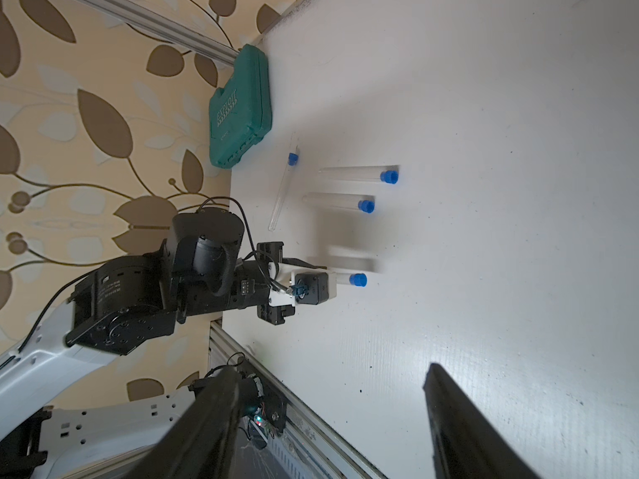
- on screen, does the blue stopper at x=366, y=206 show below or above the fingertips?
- Above.
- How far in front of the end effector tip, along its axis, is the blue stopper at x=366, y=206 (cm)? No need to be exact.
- Approx. 29 centimetres.
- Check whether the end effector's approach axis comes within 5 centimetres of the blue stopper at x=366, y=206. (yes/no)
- No.
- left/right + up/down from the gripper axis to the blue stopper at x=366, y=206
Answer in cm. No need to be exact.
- Right by 5 centimetres, then down by 6 centimetres.
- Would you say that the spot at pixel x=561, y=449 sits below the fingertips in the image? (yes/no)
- Yes.
